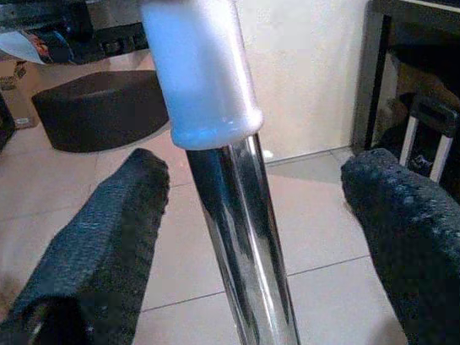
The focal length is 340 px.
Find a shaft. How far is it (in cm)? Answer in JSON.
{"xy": [242, 221], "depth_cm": 10.5}
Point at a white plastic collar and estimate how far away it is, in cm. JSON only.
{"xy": [199, 68], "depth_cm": 8.1}
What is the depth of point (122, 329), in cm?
6.6
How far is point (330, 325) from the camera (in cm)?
84.9
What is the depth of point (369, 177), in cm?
8.8
